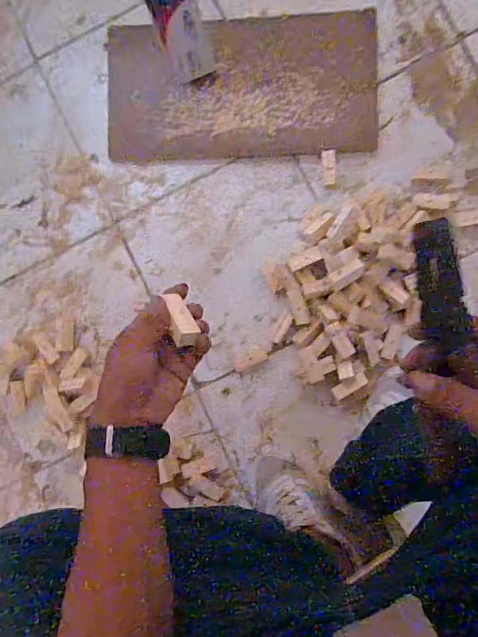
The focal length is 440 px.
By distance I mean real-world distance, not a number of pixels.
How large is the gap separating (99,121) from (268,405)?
1.698 ft

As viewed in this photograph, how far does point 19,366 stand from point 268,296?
40.7 cm

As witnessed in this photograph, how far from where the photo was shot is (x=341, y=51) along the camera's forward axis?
68.4 centimetres

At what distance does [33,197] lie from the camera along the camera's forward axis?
766 mm

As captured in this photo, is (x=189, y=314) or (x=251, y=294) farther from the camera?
(x=251, y=294)

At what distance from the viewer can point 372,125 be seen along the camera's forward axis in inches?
27.37

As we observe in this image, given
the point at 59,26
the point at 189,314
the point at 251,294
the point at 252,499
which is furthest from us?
the point at 59,26

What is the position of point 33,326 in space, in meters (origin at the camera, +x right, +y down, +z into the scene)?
(-0.324, 0.018, 0.728)

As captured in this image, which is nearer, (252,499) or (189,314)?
(189,314)

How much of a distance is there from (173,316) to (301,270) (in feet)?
1.00

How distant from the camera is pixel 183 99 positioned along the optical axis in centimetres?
72.7

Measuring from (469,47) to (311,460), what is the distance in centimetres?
66.3

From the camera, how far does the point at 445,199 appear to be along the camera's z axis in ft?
2.18

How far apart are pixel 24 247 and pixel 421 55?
0.68 metres

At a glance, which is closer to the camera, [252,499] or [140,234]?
[252,499]

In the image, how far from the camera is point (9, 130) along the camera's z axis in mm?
779

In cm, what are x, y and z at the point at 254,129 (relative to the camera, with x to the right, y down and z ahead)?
(2.7, -28.5, 71.9)

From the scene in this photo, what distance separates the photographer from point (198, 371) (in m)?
0.69

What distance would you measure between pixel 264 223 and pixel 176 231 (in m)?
0.14

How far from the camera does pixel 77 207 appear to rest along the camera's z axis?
74.9 cm

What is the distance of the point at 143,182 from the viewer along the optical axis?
2.422ft

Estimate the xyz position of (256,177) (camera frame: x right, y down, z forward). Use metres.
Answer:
(0.030, -0.215, 0.721)

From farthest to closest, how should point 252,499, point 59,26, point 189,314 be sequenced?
point 59,26 > point 252,499 > point 189,314
